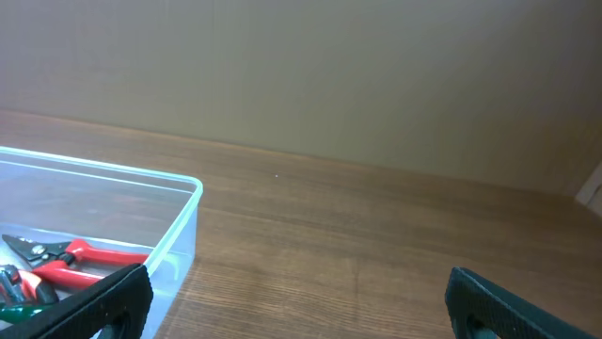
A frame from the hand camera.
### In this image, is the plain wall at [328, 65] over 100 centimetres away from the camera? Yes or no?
No.

